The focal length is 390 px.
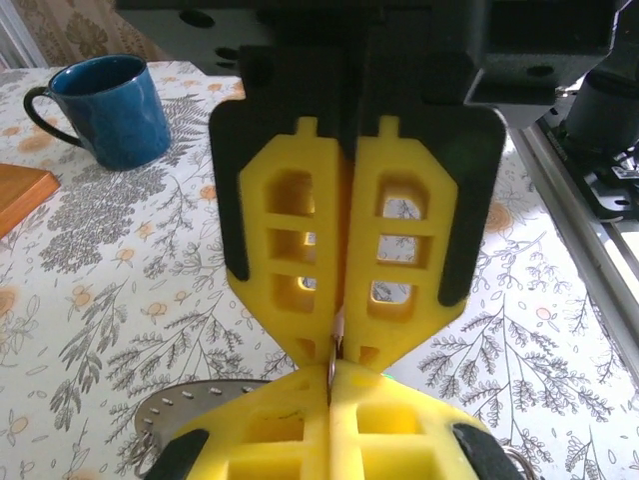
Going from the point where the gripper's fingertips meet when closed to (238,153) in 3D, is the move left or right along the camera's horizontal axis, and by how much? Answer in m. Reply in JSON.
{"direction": "left", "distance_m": 0.019}

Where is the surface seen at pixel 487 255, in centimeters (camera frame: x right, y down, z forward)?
(12.6, 1.1, 29.6)

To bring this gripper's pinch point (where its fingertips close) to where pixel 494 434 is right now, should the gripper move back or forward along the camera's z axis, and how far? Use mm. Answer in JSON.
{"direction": "forward", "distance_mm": 118}

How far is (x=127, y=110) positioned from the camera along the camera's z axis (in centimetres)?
35.7

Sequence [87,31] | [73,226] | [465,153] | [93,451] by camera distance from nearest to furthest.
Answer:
[465,153]
[93,451]
[73,226]
[87,31]

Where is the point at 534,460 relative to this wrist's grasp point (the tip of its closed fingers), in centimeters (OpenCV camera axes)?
(10.9, 8.1, 10.8)

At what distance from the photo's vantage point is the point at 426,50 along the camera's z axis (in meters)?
0.07

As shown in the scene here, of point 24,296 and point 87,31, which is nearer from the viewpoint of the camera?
point 24,296

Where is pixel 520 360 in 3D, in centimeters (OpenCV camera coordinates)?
(12.2, 7.4, 23.9)

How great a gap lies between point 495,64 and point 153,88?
375 millimetres

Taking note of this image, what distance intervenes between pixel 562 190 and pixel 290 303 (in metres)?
0.34

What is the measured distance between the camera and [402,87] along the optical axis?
67mm

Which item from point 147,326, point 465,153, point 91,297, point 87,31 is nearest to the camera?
point 465,153

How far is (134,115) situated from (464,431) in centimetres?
39.3

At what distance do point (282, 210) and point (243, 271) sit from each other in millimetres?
17

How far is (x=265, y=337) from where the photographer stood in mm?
260

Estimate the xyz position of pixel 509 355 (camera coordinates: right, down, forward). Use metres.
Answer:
(0.117, 0.072, 0.241)

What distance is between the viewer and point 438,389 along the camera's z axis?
0.23 meters

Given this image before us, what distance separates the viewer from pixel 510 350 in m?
0.24

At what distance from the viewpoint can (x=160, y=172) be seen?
395mm

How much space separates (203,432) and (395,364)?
0.641ft

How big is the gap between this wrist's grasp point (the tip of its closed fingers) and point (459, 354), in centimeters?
17.6

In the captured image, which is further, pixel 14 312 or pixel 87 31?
pixel 87 31

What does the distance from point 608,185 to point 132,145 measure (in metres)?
0.44

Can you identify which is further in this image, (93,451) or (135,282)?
(135,282)

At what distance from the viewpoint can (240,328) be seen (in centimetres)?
26.7

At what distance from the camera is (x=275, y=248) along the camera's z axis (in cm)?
8.5
